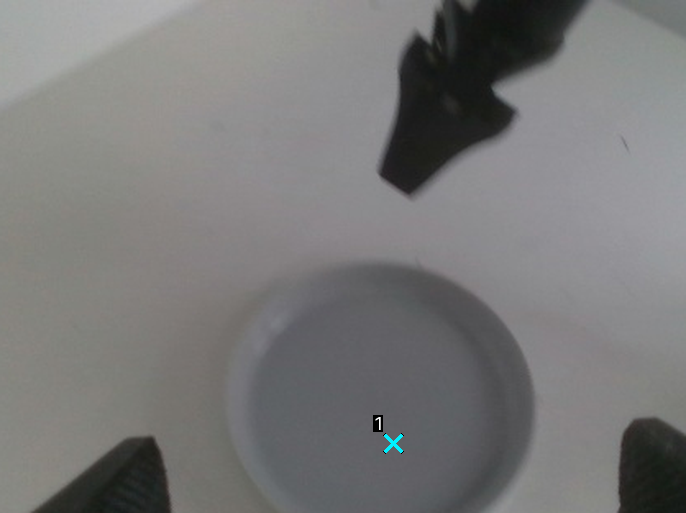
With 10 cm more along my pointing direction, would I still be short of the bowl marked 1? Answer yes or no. Yes
